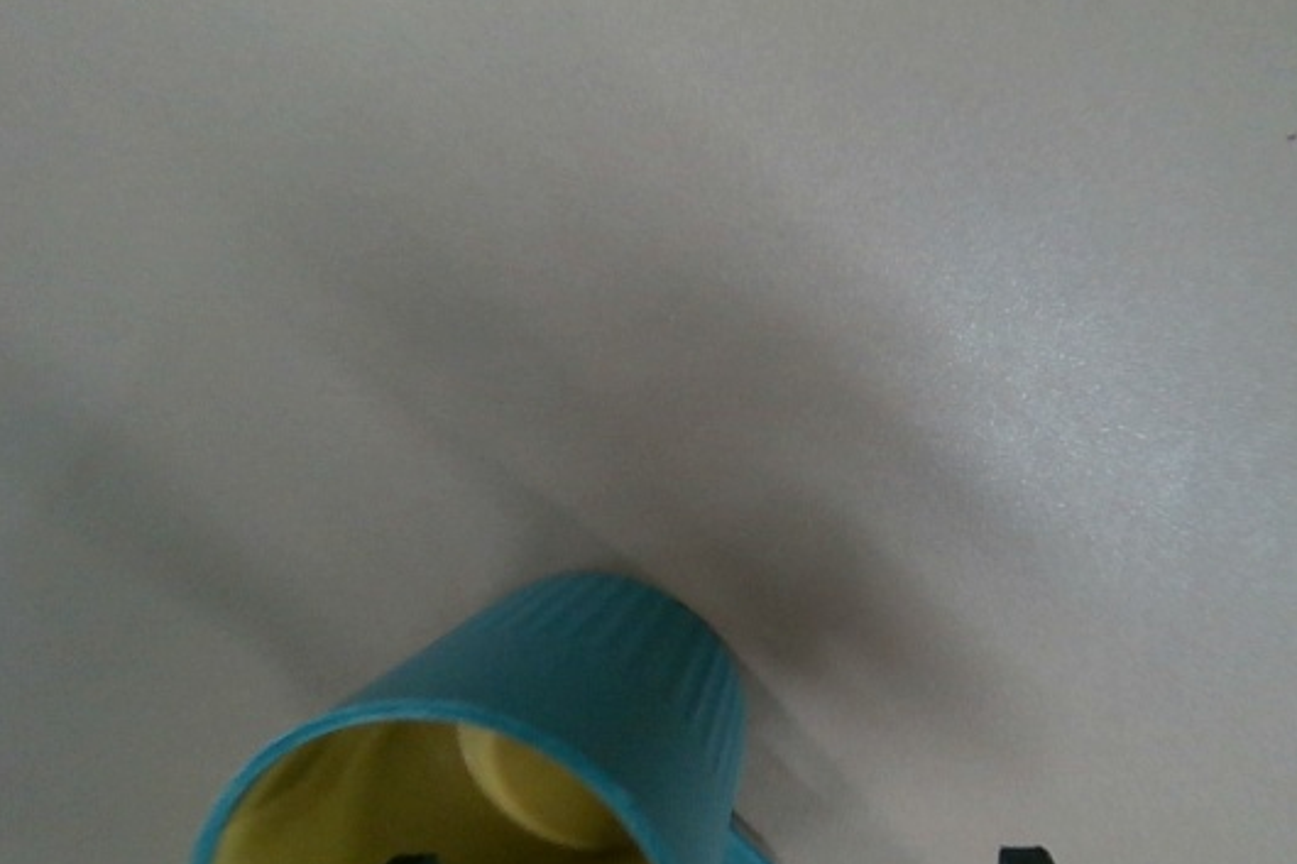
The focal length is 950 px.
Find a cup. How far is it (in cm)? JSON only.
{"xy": [551, 750], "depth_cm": 15.2}
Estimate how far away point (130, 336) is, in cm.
23.3
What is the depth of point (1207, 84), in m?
0.204
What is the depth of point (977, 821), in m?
0.239
